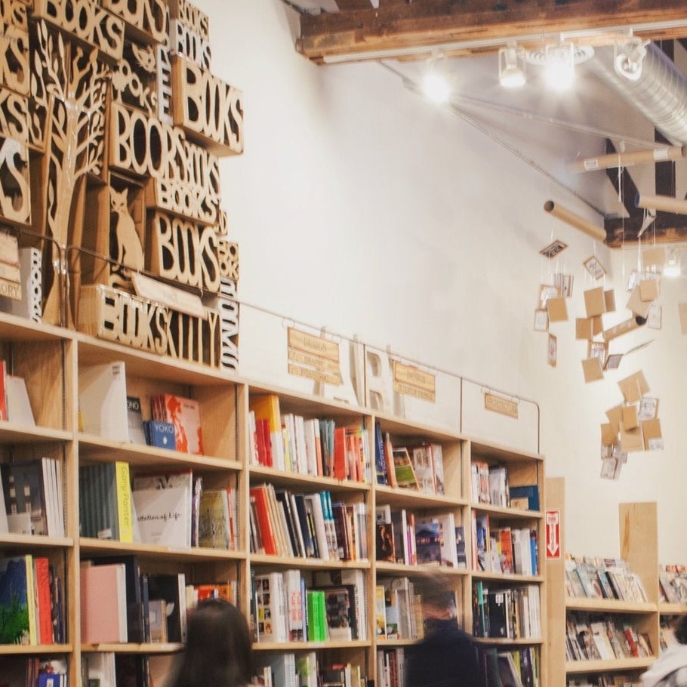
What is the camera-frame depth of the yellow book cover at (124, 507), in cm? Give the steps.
Edge pixels: (122, 461), (126, 542)
Actual size across the line of sight ≈ 26.3 cm
Size in the image = √((126 − 122)² + (542 − 461)²) = 81 px
Focal length ≈ 1380 px
Depth = focal length × actual size ÷ size in the image = 1380 × 26.3 ÷ 81 = 448.1 cm
